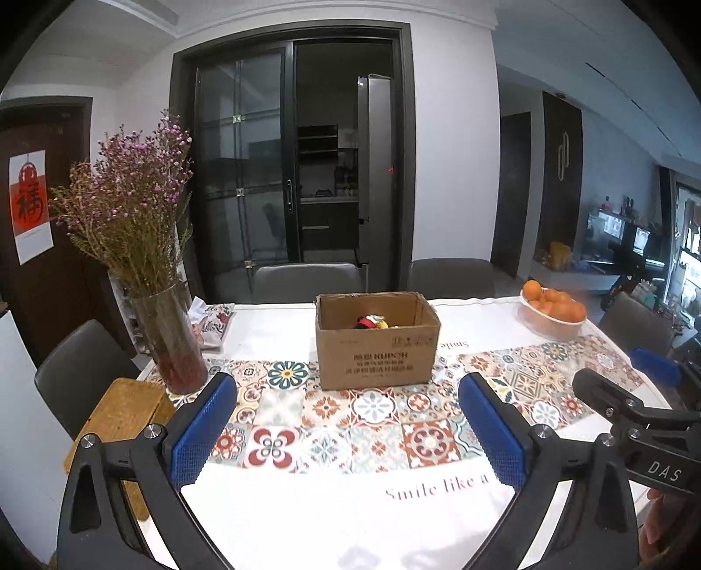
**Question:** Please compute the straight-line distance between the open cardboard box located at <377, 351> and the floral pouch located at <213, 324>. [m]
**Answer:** 0.469m

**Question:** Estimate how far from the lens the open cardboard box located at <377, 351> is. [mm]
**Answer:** 493mm

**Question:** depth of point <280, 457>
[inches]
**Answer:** 15.4in

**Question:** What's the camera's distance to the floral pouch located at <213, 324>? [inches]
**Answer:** 26.9in

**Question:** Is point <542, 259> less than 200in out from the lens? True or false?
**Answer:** True

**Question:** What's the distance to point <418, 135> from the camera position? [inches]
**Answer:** 52.8in

